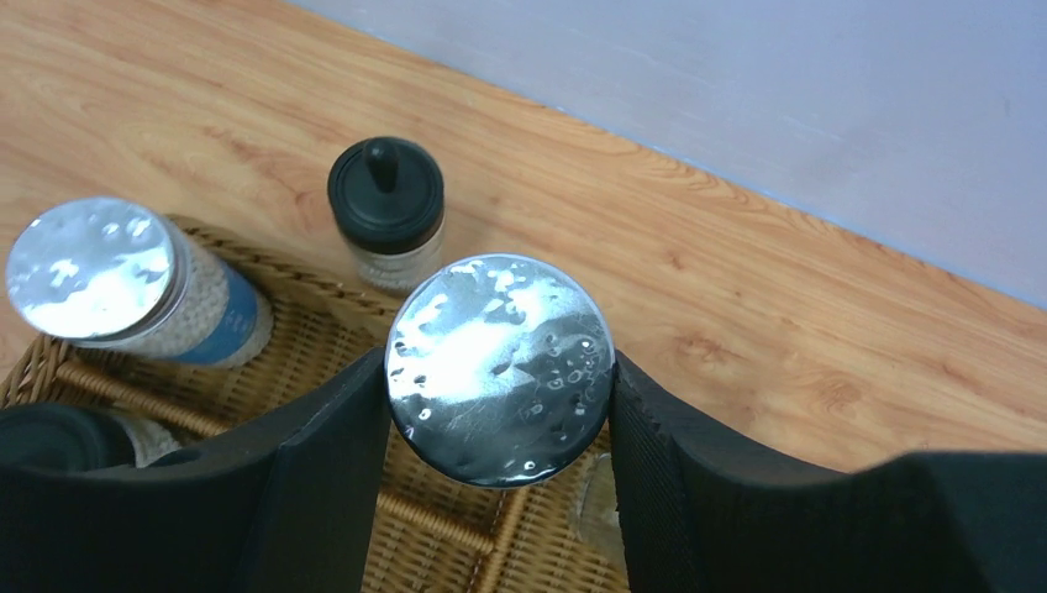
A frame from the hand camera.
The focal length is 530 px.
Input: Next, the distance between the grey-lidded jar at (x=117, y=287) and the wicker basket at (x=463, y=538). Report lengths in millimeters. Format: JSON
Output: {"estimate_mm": 202}
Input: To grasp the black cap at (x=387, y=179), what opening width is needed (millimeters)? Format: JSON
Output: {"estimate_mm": 59}
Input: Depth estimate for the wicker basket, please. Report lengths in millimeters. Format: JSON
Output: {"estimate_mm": 286}
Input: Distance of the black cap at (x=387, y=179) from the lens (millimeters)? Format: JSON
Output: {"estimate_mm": 266}
